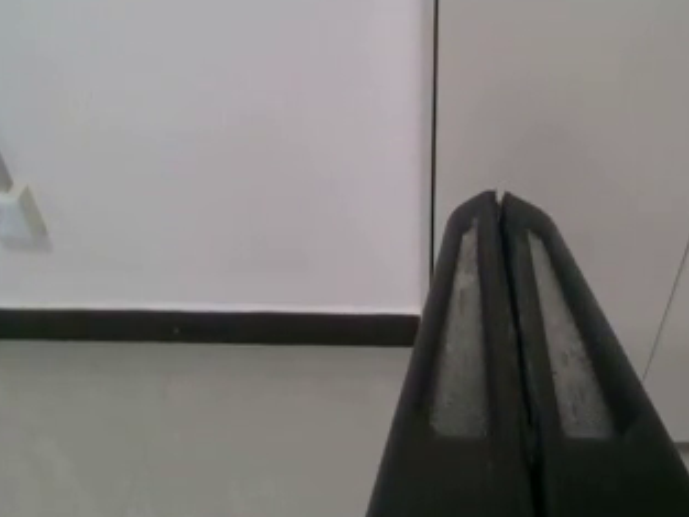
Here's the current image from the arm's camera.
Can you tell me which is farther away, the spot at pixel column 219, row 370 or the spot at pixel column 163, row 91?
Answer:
the spot at pixel column 219, row 370
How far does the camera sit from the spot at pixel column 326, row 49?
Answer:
32.1 in
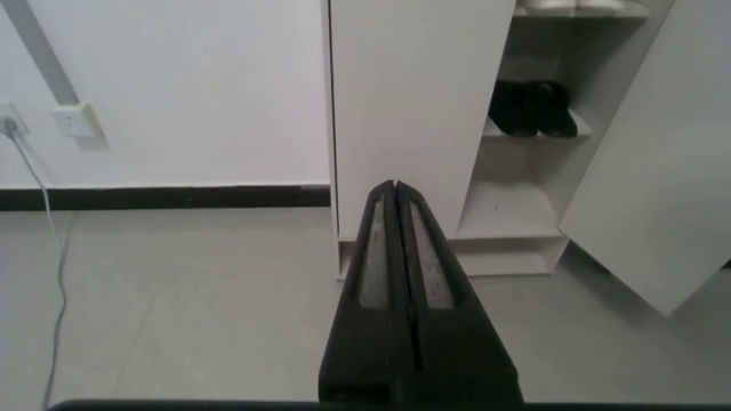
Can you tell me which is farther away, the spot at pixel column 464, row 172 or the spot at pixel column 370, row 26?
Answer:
the spot at pixel column 464, row 172
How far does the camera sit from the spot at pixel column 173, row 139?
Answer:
33.8 in
